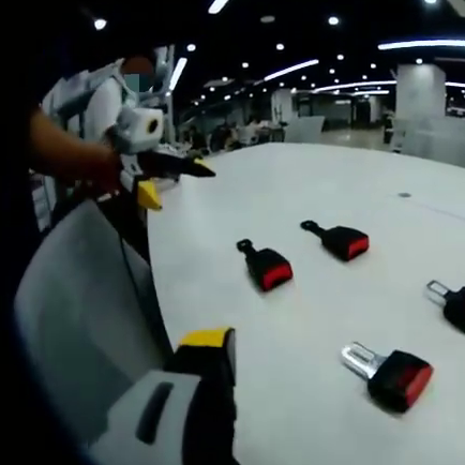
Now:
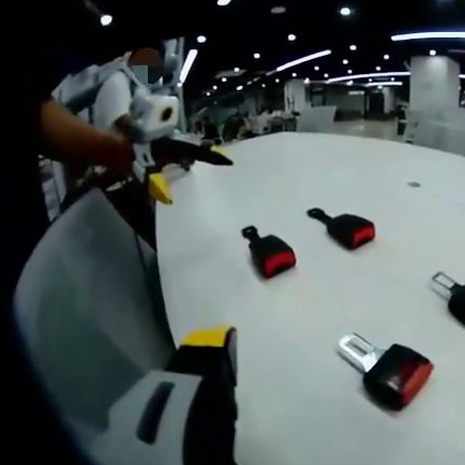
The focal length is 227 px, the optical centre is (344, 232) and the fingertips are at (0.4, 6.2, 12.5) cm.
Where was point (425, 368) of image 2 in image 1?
[426, 371]
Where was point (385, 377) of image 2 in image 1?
[389, 382]
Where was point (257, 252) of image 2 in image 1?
[254, 265]
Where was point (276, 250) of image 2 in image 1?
[274, 263]
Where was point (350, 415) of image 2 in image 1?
[353, 419]
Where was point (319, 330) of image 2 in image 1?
[319, 340]
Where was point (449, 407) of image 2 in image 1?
[449, 410]
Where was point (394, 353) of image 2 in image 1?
[396, 359]
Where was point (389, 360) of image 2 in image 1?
[391, 366]
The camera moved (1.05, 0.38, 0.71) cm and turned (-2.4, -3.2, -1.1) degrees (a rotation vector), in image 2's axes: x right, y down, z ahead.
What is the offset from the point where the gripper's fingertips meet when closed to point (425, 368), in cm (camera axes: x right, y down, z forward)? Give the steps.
Same point in image 1: (426, 371)
Lens distortion: large, but it has little effect on this depth
Corrected for the turn = (426, 371) rotated by (2.4, 3.2, 1.1) degrees = (436, 363)
Disparity in x = 436 - 425 = 11 px
Pixels from centre = 436 - 344 = 92 px
Depth = (focal length * move right - pixels from centre * move ahead) / disparity = (227 * 1.05 - 92 * 0.71) / 11 = (238.35 - 65.32) / 11 = 173.03 / 11 = 15.7 cm
Right of the camera ~ 6.9 cm
Down from the camera ~ 11.4 cm
From the fingertips = (right, down, depth) - fingertips = (6.9, 11.4, 15.7) - (0.4, 6.2, 12.5) = (6.5, 5.2, 3.2) cm
If I closed now, would that point be between the fingertips? no
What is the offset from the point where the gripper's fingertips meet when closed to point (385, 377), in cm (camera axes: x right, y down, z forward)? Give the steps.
Same point in image 1: (389, 382)
Lens distortion: too large to triangulate
Depth ~ 15.0 cm
Right of the camera ~ 3.3 cm
Down from the camera ~ 11.4 cm
From the fingertips = (right, down, depth) - fingertips = (3.3, 11.4, 15.0) - (0.4, 6.2, 12.5) = (2.9, 5.2, 2.5) cm
If I closed now, would that point be between the fingertips? no
